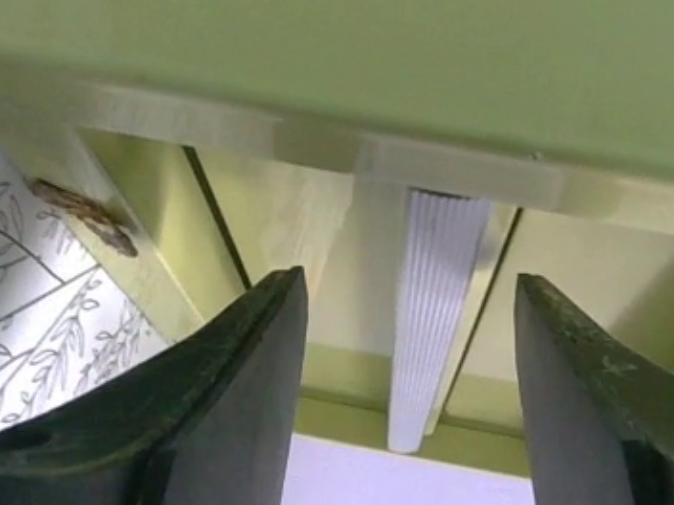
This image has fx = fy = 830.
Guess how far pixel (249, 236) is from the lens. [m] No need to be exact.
0.20 metres
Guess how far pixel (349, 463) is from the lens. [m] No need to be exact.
0.48 metres
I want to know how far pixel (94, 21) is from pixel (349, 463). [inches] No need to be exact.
16 inches
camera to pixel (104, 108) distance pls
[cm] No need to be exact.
11 centimetres
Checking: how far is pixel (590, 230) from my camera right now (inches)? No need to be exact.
6 inches
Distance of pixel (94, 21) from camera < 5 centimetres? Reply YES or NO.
NO
